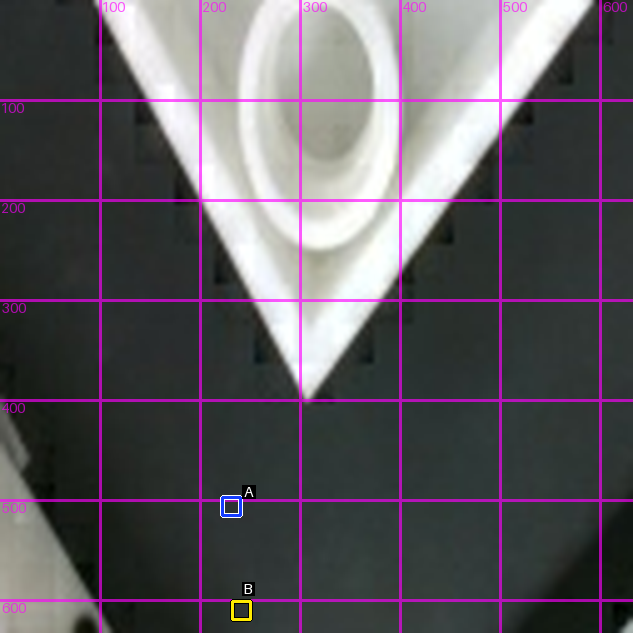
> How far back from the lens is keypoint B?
roughly 0.268 m
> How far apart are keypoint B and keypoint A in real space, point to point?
roughly 0.022 m
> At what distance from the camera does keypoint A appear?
roughly 0.261 m
